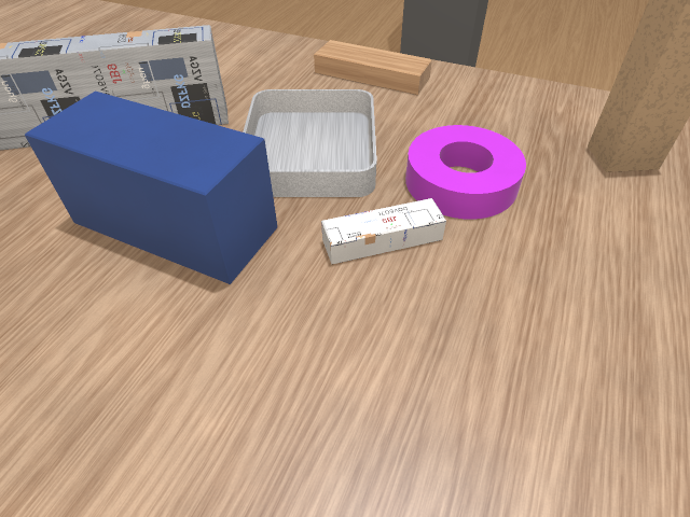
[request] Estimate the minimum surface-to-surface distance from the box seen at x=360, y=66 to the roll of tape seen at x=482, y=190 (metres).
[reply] 0.074
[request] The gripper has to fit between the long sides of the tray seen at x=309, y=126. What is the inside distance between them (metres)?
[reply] 0.081
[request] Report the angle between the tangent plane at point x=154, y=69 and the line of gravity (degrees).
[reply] 0
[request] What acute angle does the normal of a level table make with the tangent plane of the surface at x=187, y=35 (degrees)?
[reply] 89
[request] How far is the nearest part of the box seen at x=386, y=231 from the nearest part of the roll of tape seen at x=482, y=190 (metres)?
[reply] 0.007
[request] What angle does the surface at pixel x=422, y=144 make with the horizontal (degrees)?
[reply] 0
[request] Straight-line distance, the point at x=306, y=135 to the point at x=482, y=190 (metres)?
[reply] 0.133
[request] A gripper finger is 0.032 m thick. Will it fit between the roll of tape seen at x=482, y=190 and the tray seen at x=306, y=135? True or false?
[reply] false
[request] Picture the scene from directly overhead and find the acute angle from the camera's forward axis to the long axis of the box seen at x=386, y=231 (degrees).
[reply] 74
